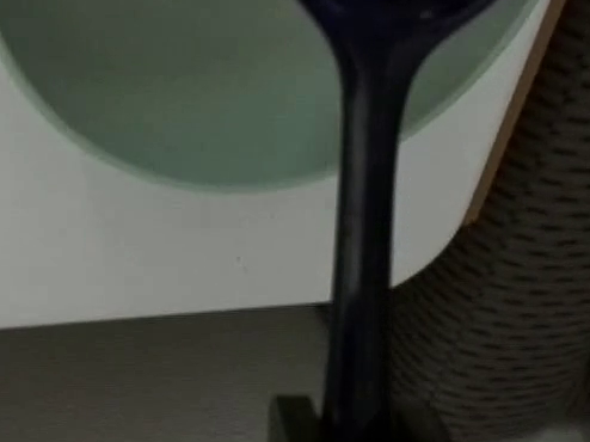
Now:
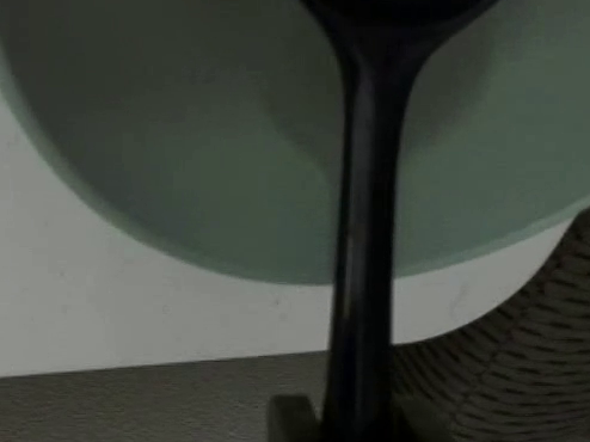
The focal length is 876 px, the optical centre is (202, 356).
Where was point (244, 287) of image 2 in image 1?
[212, 244]
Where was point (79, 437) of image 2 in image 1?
[101, 426]
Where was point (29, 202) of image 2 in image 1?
[38, 172]
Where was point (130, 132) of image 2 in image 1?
[97, 89]
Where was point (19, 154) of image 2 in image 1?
[30, 134]
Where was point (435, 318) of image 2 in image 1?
hidden
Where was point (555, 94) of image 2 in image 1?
hidden
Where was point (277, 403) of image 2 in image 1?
on the gripper
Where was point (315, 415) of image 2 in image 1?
on the gripper
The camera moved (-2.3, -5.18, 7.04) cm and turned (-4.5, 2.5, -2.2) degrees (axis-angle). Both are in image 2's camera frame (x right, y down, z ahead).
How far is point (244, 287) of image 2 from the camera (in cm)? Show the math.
Match in image 1: (212, 244)
Lens distortion: small
Corrected for the turn = (212, 244) rotated by (4.5, -2.5, 2.2) degrees = (179, 173)
Parallax in y = 173 − 287 = -114 px
Pixels from centre = 173 − 356 = -183 px
Depth = (focal length × move down − pixels from centre × move ahead) ÷ parallax = (876 × (-5.18) − (-183) × 7.04) ÷ (-114) = (-4537.68 − (-1288.32)) ÷ (-114) = -3249.36 ÷ (-114) = 28.5 cm
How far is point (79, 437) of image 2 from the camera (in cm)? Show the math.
Match in image 1: (101, 426)
Lens distortion: small
Corrected for the turn = (101, 426) rotated by (4.5, -2.5, 2.2) degrees = (61, 353)
Parallax in y = 353 − 437 = -84 px
Pixels from centre = 353 − 356 = -3 px
Depth = (focal length × move down − pixels from centre × move ahead) ÷ parallax = (876 × (-5.18) − (-3) × 7.04) ÷ (-84) = (-4537.68 − (-21.12)) ÷ (-84) = -4516.56 ÷ (-84) = 53.8 cm
